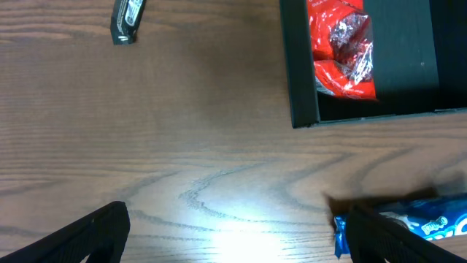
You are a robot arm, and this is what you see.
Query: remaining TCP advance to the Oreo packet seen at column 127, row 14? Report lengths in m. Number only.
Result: 0.242
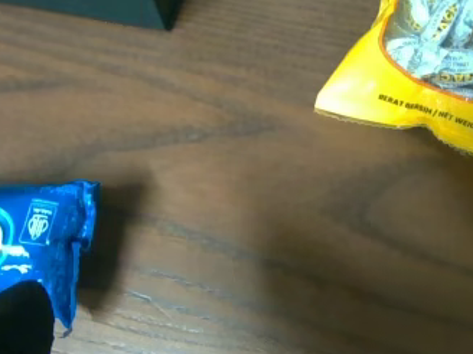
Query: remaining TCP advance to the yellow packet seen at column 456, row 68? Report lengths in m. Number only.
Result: 0.125
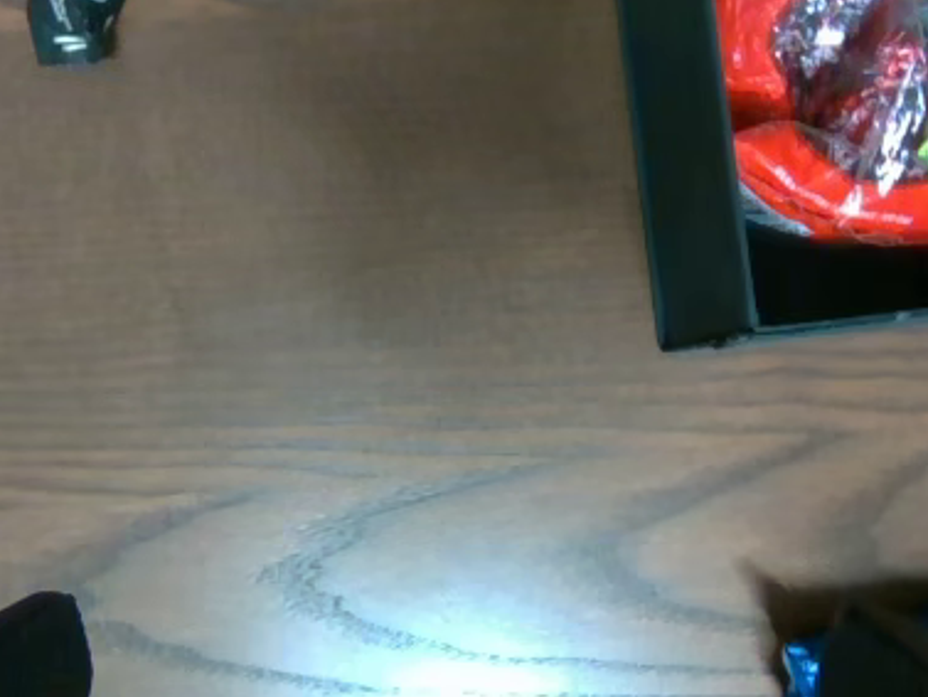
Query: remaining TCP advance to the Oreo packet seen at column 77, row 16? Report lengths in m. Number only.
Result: 0.235
